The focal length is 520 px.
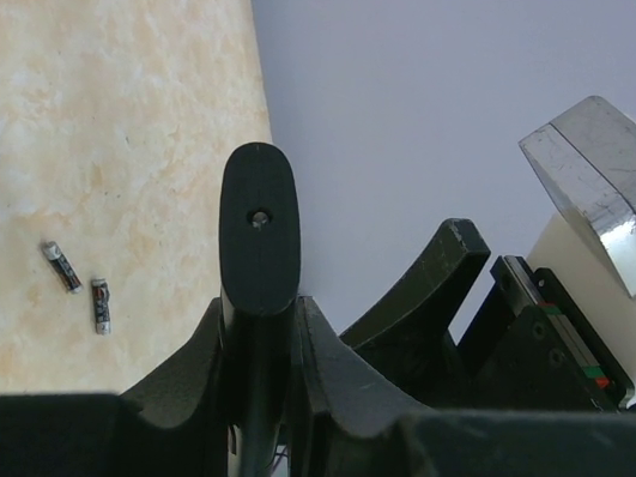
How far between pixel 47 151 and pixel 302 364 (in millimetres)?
321

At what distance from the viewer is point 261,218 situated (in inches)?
3.79

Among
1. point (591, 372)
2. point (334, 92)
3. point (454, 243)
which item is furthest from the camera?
point (334, 92)

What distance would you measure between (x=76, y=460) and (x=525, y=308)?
164 mm

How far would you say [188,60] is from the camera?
22.18 inches

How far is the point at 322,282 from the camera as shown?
0.905 meters

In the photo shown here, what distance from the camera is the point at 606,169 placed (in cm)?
13.8

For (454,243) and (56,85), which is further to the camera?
(56,85)

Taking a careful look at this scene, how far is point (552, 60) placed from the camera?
0.734 meters

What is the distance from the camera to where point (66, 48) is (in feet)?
1.233

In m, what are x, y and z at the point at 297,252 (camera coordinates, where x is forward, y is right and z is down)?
(0.093, -0.004, 0.002)

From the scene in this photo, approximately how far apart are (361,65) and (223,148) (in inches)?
11.40

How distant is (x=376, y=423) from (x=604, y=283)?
0.120 metres

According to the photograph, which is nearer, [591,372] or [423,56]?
[591,372]

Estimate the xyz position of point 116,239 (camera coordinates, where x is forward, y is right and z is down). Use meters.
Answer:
(0.419, -0.169, 0.001)

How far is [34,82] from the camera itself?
0.343 metres

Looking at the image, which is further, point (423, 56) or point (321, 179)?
point (321, 179)

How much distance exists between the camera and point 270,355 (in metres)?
0.097

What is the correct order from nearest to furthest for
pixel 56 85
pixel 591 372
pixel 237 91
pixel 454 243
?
1. pixel 591 372
2. pixel 454 243
3. pixel 56 85
4. pixel 237 91

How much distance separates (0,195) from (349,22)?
0.614 metres

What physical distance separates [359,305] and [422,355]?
2.277 ft

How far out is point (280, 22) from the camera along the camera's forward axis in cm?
81.0

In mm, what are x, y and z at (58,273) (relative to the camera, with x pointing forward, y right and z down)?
(351, -185, 25)
